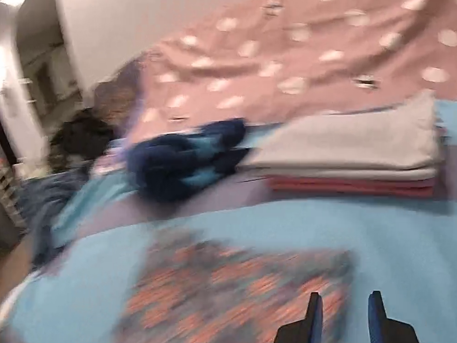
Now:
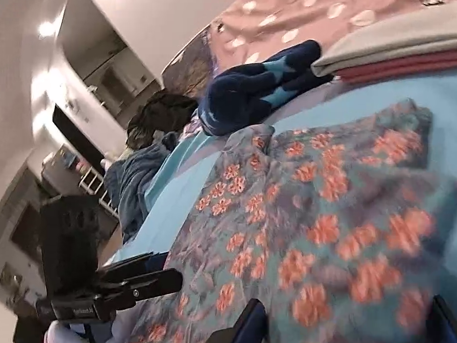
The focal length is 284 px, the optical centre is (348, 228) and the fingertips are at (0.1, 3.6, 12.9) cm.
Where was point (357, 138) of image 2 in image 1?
[284, 277]
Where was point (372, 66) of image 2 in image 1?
[301, 179]
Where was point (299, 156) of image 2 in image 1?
[230, 282]
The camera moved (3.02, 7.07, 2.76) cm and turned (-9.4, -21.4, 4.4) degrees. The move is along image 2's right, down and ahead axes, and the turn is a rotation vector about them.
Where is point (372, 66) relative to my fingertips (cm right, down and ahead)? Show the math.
Same point in image 1: (301, 179)
Lens distortion: too large to triangulate
Depth by eye ≈ 27.2 cm
Right of the camera ≈ 2.6 cm
Down from the camera ≈ -17.6 cm
From the fingertips = (right, down, depth) - fingertips = (2.6, -17.6, 27.2) - (0.1, 3.6, 12.9) = (2.5, -21.2, 14.3) cm
If I closed now, would that point be between the fingertips? no
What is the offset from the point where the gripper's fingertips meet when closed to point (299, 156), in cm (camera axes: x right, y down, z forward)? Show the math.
Same point in image 1: (230, 282)
Lens distortion: too large to triangulate
Depth by eye ≈ 21.5 cm
Right of the camera ≈ -3.8 cm
Down from the camera ≈ -5.7 cm
From the fingertips = (right, down, depth) - fingertips = (-3.8, -5.7, 21.5) - (0.1, 3.6, 12.9) = (-3.9, -9.3, 8.6) cm
If I closed now, would that point be between the fingertips? no
